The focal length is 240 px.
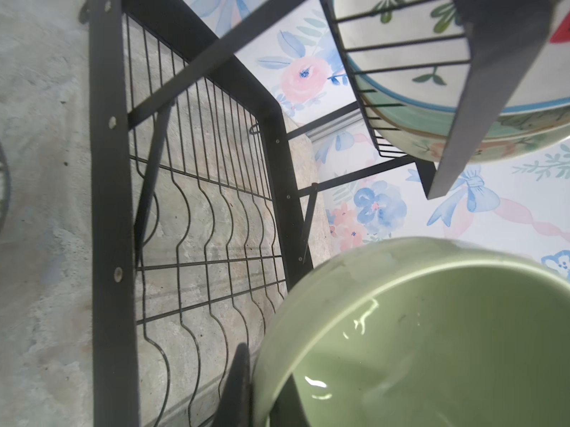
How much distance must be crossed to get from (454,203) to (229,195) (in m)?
0.614

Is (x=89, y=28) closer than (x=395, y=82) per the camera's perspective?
No

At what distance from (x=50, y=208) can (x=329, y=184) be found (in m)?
0.314

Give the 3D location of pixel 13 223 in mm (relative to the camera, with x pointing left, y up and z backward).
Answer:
(172, -6, -133)

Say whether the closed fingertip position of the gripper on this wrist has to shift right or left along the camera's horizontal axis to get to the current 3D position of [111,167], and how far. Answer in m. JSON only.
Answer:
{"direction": "left", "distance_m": 0.103}

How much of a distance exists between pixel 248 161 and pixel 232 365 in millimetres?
362

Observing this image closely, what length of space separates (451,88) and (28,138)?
10.99 inches

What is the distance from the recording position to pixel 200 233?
0.269 metres

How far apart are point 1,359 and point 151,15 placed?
293 mm

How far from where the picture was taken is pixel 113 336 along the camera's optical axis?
0.124 m

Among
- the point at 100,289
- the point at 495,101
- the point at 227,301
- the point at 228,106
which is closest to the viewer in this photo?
the point at 495,101

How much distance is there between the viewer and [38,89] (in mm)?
163

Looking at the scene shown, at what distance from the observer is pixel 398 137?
0.749 ft

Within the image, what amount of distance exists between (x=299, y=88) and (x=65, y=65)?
540 millimetres

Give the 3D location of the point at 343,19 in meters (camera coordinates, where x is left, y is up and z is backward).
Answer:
(-0.030, 0.095, -0.131)

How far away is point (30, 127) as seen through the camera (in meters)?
0.153

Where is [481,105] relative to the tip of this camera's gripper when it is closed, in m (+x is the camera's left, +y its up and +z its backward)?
(-0.088, 0.093, -0.013)

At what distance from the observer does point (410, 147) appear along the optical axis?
0.229 metres

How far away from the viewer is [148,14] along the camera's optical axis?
0.763ft

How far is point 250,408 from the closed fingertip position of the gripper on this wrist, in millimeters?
25

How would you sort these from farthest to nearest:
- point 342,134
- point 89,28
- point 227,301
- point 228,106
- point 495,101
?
point 342,134
point 228,106
point 227,301
point 89,28
point 495,101

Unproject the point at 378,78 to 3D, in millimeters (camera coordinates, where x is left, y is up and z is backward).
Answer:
(-59, 81, -165)

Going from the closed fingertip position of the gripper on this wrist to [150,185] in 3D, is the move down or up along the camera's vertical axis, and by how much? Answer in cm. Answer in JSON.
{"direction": "up", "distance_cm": 6.9}

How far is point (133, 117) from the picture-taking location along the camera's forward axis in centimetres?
14.7

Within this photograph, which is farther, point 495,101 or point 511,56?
point 495,101

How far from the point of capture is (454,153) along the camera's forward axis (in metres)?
0.154

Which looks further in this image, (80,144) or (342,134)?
(342,134)
